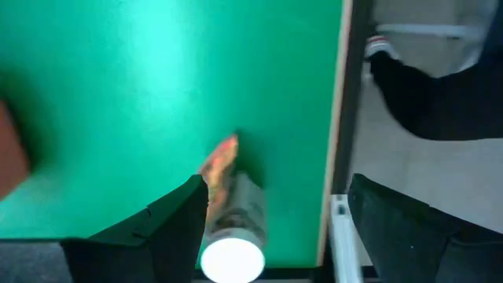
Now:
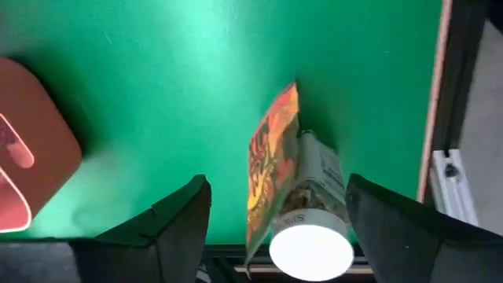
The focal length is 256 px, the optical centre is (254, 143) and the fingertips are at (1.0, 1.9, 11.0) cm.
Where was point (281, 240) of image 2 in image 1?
[212, 251]
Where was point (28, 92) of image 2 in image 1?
out of view
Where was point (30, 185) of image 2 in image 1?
out of view
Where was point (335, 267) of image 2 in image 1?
[249, 273]
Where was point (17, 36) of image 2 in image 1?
out of view
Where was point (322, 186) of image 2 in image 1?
[247, 213]
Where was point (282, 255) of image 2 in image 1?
[212, 263]
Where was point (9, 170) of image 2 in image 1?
out of view
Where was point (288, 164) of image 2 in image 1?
[222, 194]
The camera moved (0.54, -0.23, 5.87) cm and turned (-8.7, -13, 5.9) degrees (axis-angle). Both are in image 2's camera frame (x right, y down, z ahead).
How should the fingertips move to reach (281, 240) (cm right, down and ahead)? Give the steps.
Match in image 1: (212, 251)
Lens distortion: small
Corrected for the turn = (212, 251) rotated by (8.7, 13, -5.9) degrees = (280, 208)
Parallax in y = 208 - 240 = -32 px
Pixels from centre = 208 - 143 = 65 px
Depth = (focal length * move down - pixels from centre * move ahead) / parallax = (256 * (-0.23) - 65 * 5.87) / (-32) = (-58.88 - 381.55) / (-32) = -440.43 / (-32) = 13.8 cm
Right of the camera = (x - centre x) * depth / focal length = (281 - 254) * 13.8 / 256 = 1.5 cm
Down from the camera = (y - centre y) * depth / focal length = (240 - 143) * 13.8 / 256 = 5.2 cm
Offset = (right, down, depth) - fingertips = (1.5, 5.2, 13.8) - (1.0, 1.9, 11.0) = (0.5, 3.3, 2.8) cm
Between the fingers? no
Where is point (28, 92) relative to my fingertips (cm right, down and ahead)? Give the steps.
Match in image 1: out of view, so can't triangulate
Estimated depth ≈ 21.0 cm
Right of the camera ≈ -18.8 cm
Down from the camera ≈ -4.3 cm
Offset = (right, down, depth) - fingertips = (-18.8, -4.3, 21.0) - (1.0, 1.9, 11.0) = (-19.8, -6.2, 10.0) cm
Between the fingers? no
